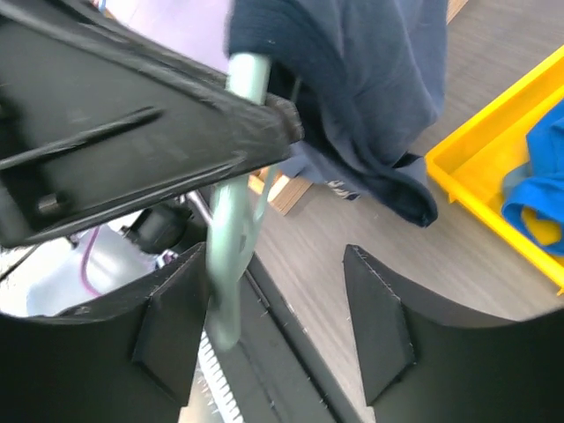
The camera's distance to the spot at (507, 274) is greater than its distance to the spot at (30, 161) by 28.6 centimeters.
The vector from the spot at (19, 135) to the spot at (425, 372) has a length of 12.3 centimeters.
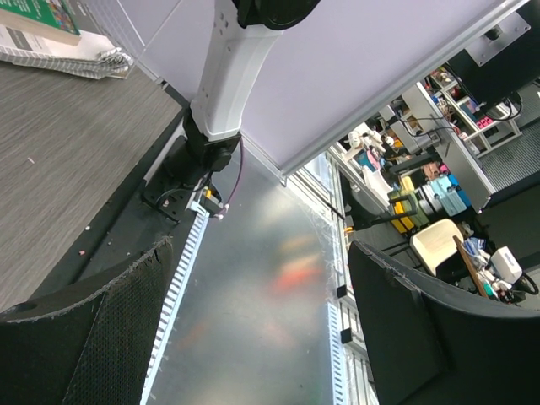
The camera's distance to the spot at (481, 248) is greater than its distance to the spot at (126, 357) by 260.1 centimeters.
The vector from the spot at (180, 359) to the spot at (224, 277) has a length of 15.6 centimeters.
